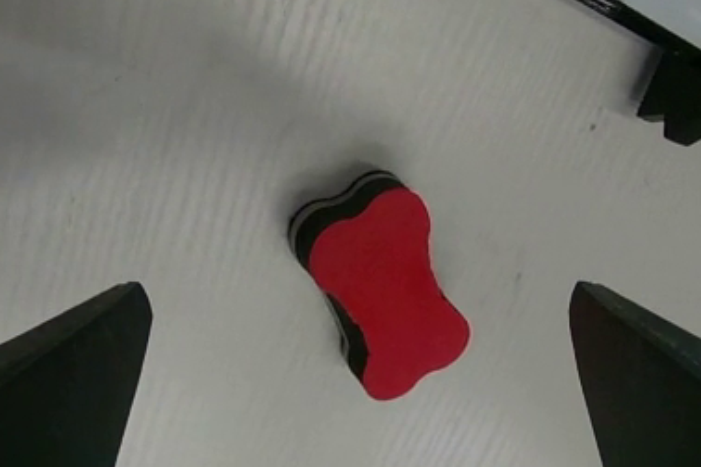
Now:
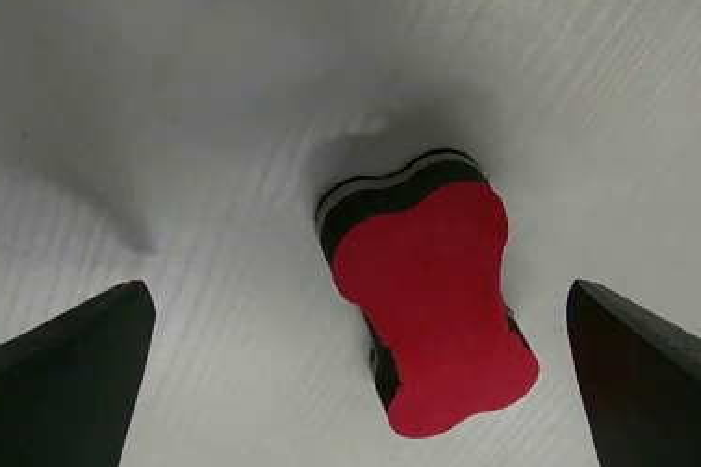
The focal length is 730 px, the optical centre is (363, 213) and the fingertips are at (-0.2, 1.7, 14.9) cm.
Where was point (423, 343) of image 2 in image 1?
[382, 319]
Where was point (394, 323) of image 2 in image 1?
[358, 305]
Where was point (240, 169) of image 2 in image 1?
[227, 204]
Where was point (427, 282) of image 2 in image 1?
[378, 269]
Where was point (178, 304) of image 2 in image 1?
[181, 313]
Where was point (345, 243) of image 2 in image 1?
[316, 247]
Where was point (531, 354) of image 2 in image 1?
[463, 320]
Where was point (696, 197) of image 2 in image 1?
[560, 182]
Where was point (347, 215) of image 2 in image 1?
[314, 226]
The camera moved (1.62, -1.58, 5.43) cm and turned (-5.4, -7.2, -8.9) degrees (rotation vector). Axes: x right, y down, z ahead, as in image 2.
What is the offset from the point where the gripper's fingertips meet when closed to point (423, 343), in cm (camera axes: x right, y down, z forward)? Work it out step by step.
Same point in image 1: (382, 319)
Lens distortion: small
Without the rotation = (382, 319) rotated by (5.4, 7.2, 8.9) degrees = (462, 259)
Disparity in y = 259 - 343 = -84 px
Pixels from centre = 259 - 213 = 46 px
Depth = (focal length * move down - pixels from centre * move ahead) / disparity = (730 * (-1.58) - 46 * 5.43) / (-84) = (-1153.4 - 249.78) / (-84) = -1403.18 / (-84) = 16.7 cm
Right of the camera = (x - centre x) * depth / focal length = (423 - 363) * 16.7 / 730 = 1.4 cm
Down from the camera = (y - centre y) * depth / focal length = (343 - 213) * 16.7 / 730 = 3.0 cm
Offset = (right, down, depth) - fingertips = (1.4, 3.0, 16.7) - (-0.2, 1.7, 14.9) = (1.6, 1.3, 1.8) cm
Between the fingers? no
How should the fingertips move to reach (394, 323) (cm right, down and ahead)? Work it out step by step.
Same point in image 1: (358, 305)
Lens distortion: small
Without the rotation = (358, 305) rotated by (5.4, 7.2, 8.9) degrees = (441, 241)
Disparity in y = 241 - 323 = -82 px
Pixels from centre = 241 - 213 = 28 px
Depth = (focal length * move down - pixels from centre * move ahead) / disparity = (730 * (-1.58) - 28 * 5.43) / (-82) = (-1153.4 - 152.04) / (-82) = -1305.44 / (-82) = 15.9 cm
Right of the camera = (x - centre x) * depth / focal length = (394 - 363) * 15.9 / 730 = 0.7 cm
Down from the camera = (y - centre y) * depth / focal length = (323 - 213) * 15.9 / 730 = 2.4 cm
Offset = (right, down, depth) - fingertips = (0.7, 2.4, 15.9) - (-0.2, 1.7, 14.9) = (0.9, 0.7, 1.0) cm
Between the fingers? maybe
